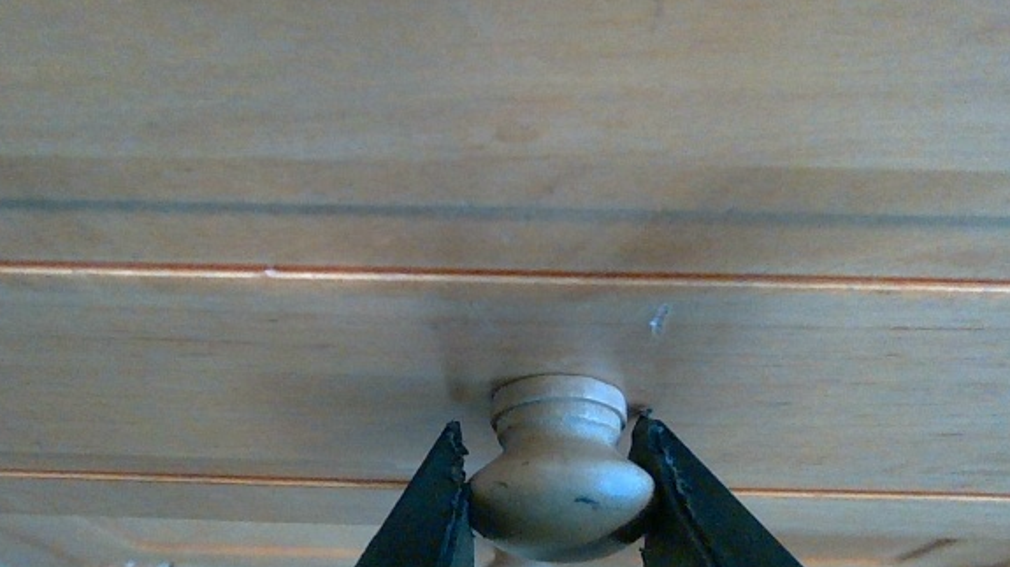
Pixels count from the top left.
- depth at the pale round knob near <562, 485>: 0.079 metres
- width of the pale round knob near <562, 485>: 0.018 metres
